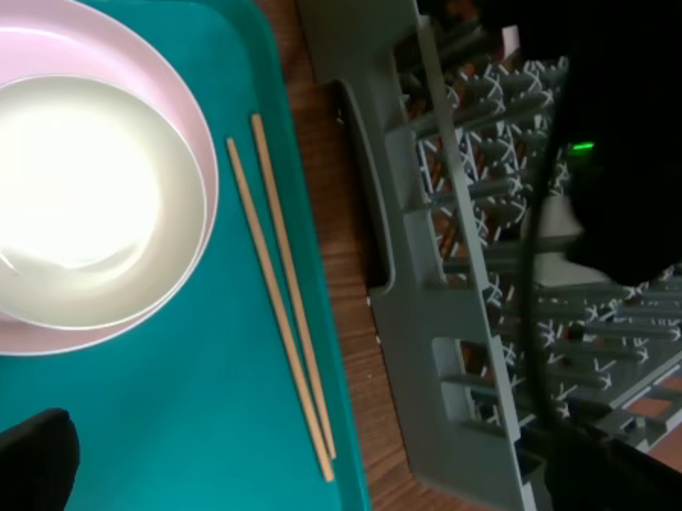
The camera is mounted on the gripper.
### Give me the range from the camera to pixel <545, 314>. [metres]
It's about 0.412 metres away.

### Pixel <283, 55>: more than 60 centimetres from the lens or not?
No

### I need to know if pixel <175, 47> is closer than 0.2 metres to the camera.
No

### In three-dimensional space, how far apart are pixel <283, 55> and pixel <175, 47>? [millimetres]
They're about 76 millimetres apart.

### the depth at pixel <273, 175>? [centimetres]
Its depth is about 32.5 centimetres.

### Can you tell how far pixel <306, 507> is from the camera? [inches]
13.0 inches.

